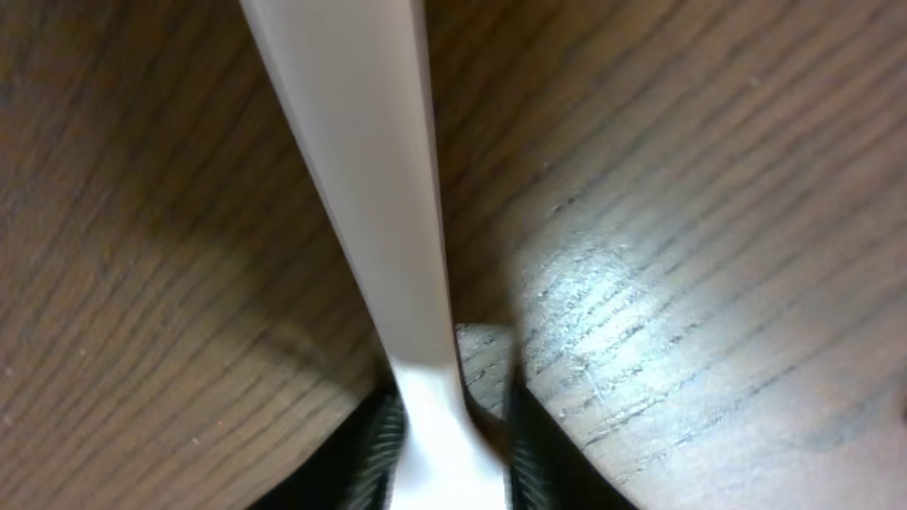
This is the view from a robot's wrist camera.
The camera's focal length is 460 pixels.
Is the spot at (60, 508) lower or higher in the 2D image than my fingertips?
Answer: Lower.
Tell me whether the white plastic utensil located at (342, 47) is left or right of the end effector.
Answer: Left.
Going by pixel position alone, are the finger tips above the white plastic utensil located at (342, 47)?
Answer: No.
